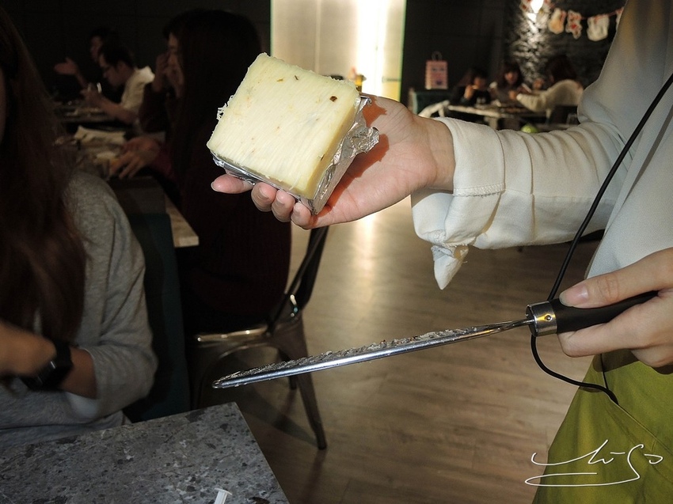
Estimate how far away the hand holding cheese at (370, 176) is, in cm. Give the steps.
Opposite edges: (215, 192), (443, 123)
True size: about 17.7 cm
Apparent size = sqrt((443 - 215)^2 + (192 - 123)^2) = 238 px
Focal length: about 540 px
Distance = focal length * true size / apparent size = 540 * 17.7 / 238 = 40.2 cm
